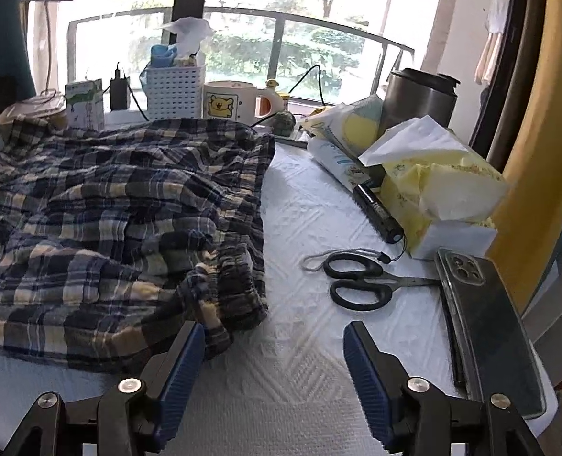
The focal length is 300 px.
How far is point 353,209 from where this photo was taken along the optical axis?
31.6 centimetres

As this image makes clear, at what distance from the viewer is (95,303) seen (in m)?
0.14

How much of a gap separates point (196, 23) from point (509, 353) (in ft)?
2.18

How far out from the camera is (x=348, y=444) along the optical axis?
0.12 metres

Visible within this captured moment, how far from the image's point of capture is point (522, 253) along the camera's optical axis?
1.680 feet

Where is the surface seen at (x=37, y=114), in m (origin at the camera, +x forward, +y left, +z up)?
(0.374, 0.442, 0.223)

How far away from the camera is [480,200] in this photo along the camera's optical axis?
0.21 m

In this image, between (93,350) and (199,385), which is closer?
(93,350)

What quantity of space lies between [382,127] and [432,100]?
7.7cm

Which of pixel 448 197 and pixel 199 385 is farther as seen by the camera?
pixel 448 197

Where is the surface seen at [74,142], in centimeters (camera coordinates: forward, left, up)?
(36.1, 31.6, 14.0)

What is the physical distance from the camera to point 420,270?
0.25m

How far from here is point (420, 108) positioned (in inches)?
11.27

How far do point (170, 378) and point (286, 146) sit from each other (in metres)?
0.41

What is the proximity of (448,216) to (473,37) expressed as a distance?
2069 millimetres

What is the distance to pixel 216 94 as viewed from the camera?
454mm

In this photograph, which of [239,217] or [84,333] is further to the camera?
[239,217]

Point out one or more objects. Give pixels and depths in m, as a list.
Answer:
- white quilted table (305, 356): 0.165 m
